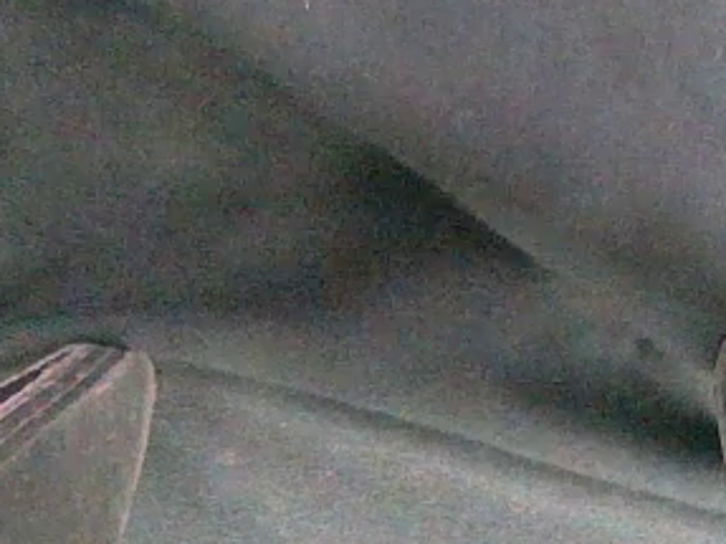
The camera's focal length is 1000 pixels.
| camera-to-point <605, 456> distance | 169 millimeters |
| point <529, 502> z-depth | 180 millimeters |
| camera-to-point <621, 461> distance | 170 millimeters |
